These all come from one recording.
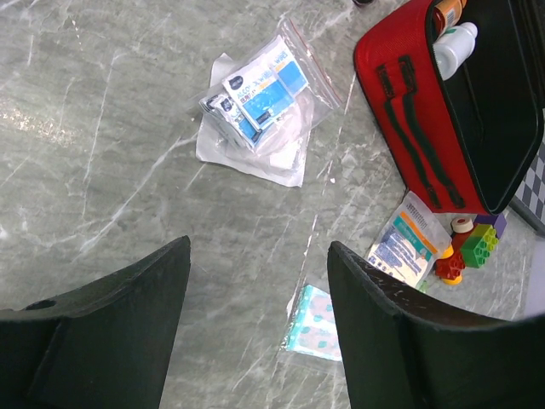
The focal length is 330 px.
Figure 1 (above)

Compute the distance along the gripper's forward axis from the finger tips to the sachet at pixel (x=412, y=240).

15.6 cm

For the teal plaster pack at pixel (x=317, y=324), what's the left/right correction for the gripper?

5.4 cm right

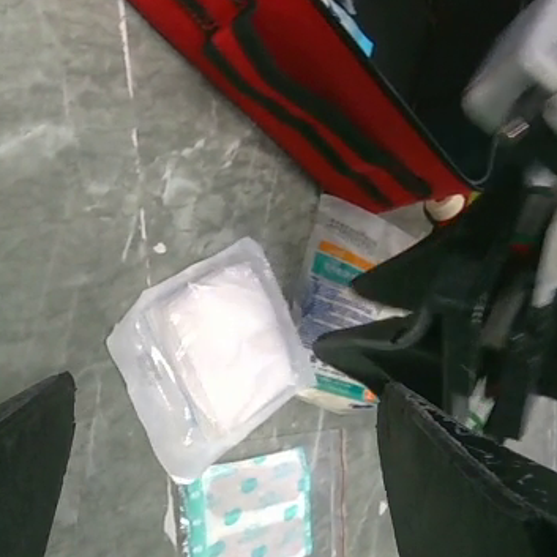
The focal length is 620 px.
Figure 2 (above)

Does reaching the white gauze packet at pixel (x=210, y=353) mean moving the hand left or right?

Left

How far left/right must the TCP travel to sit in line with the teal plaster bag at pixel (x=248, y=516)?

0.5 cm right

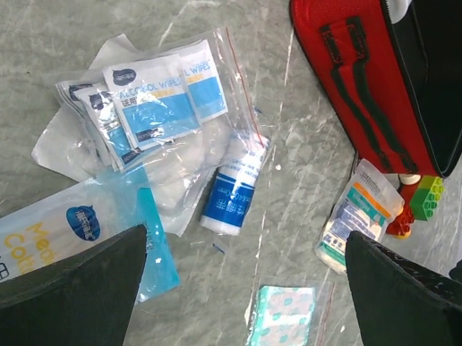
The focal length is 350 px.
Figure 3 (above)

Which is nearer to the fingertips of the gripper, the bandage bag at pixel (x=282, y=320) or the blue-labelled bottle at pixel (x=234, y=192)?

The blue-labelled bottle

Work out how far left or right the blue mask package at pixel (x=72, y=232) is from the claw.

9.8 cm left

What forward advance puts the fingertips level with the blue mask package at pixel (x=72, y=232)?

2.4 cm

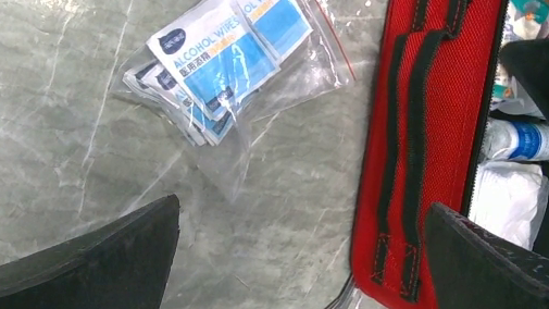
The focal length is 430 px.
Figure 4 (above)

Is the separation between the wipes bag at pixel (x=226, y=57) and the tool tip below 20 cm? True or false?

True

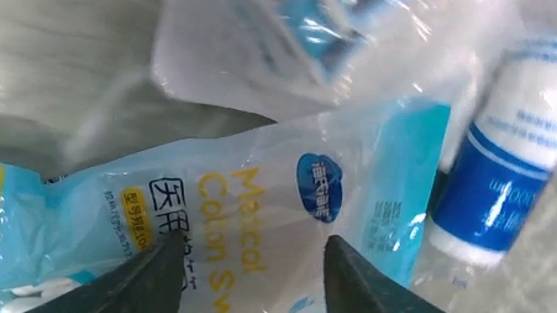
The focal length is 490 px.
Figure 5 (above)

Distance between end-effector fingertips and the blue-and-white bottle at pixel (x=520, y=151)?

9.0 cm

